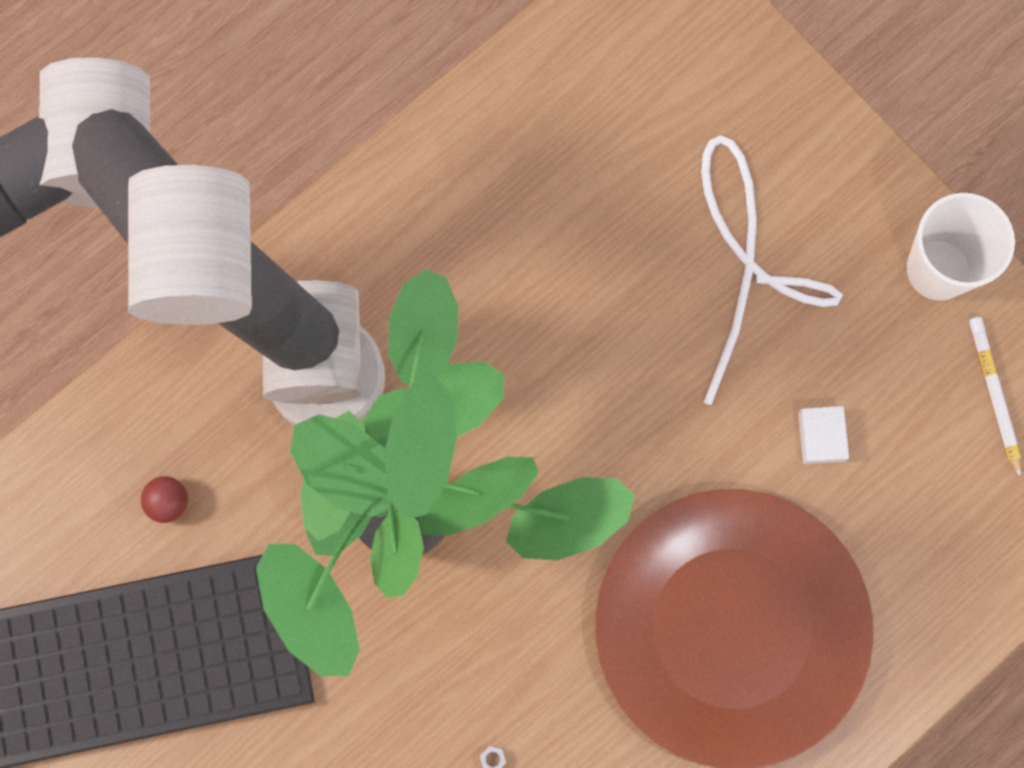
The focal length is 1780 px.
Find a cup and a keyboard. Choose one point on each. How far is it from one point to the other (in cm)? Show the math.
Cup: pixel (959, 246), depth ≈ 156.6 cm
Keyboard: pixel (141, 662), depth ≈ 147.9 cm
Difference across the image ≈ 78.5 cm
Depth difference = 156.6 - 147.9 = 8.7 cm
Straight-line distance = √(difference across the image² + depth difference²) = √(78.5² + 8.7²) = 79.0 cm
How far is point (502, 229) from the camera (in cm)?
157.4
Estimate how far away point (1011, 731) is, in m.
2.296
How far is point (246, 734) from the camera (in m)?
1.485
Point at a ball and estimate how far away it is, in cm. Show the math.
Position in the image: (164, 499)
Edge pixels: (140, 499), (187, 499)
Apparent size = 187 - 140 = 47 px
Physical size ≈ 3.9 cm
Distance from the camera = focal length · physical size / apparent size = 1780 · 3.9 / 47 = 147.7 cm
